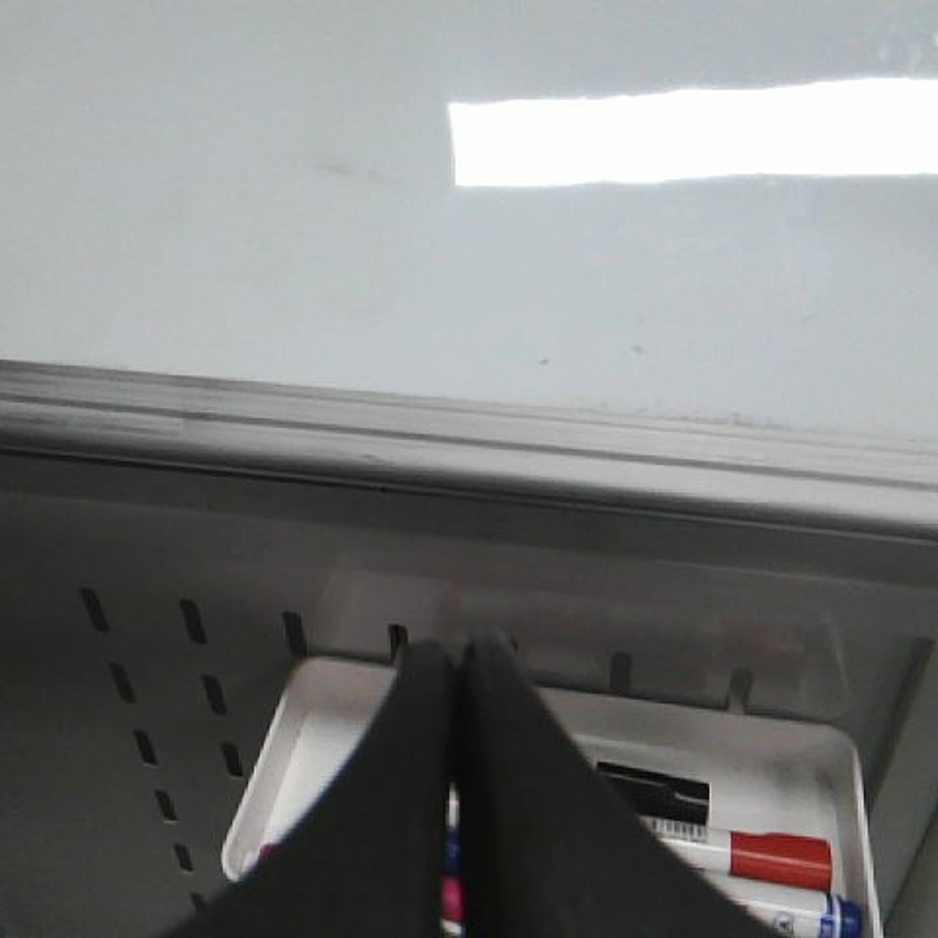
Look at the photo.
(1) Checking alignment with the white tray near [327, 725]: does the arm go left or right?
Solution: left
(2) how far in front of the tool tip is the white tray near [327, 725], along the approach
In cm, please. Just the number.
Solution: 19.2
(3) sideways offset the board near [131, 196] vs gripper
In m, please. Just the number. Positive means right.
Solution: -0.088
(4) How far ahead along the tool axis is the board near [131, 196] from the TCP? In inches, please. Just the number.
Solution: 6.5
